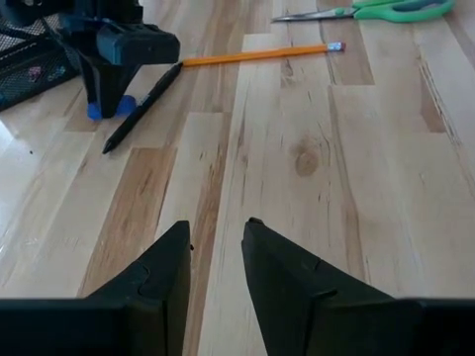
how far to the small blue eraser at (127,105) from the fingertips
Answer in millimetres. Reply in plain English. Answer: Distance from the fingertips to the small blue eraser at (127,105): 243 mm.
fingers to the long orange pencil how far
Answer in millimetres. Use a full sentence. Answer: The Euclidean distance from the gripper fingertips to the long orange pencil is 311 mm.
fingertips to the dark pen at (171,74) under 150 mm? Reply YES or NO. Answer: NO
